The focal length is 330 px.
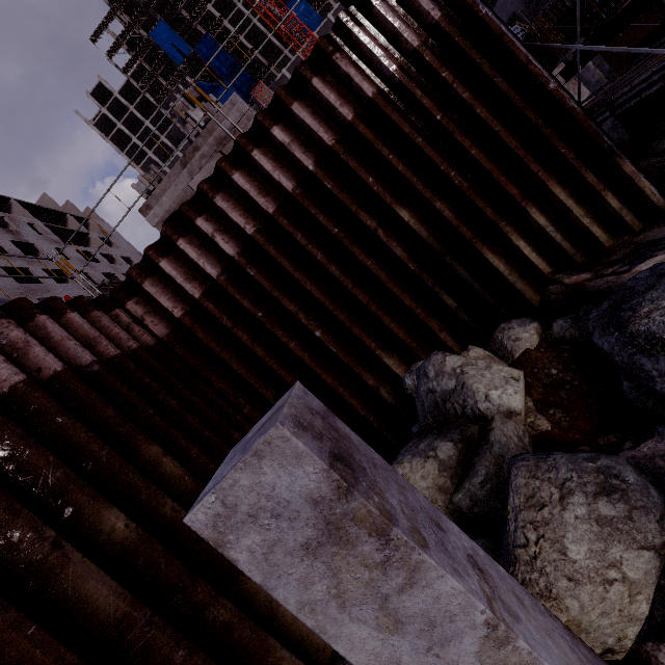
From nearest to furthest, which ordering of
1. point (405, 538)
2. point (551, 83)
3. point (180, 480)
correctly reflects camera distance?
point (405, 538)
point (180, 480)
point (551, 83)

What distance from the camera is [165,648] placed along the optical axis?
8.68ft

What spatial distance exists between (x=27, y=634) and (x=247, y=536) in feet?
6.83

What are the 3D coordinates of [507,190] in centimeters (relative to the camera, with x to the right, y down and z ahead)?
(293, -238, 557)

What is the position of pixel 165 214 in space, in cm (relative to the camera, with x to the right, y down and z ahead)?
(-445, -315, 888)

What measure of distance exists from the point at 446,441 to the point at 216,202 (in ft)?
17.0

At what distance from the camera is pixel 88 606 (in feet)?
8.35

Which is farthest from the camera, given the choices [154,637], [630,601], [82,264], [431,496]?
[82,264]

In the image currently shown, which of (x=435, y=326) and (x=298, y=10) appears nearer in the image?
(x=435, y=326)

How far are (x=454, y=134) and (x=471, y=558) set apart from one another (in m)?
5.94

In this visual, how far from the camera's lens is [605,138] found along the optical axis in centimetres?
543

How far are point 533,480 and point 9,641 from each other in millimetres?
3671

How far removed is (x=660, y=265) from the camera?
404 centimetres

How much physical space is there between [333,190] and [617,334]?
174 inches

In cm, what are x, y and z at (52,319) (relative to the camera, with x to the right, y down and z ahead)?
(-398, -18, 472)

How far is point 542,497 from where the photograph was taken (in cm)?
243

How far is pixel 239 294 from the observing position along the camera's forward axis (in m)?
5.94

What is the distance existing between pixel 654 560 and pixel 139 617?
12.1ft

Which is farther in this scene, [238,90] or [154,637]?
[238,90]

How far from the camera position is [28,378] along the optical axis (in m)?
3.56

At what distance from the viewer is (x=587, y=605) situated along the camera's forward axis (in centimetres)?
210

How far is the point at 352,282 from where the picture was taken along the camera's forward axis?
19.3ft

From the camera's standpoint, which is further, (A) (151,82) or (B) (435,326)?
(A) (151,82)
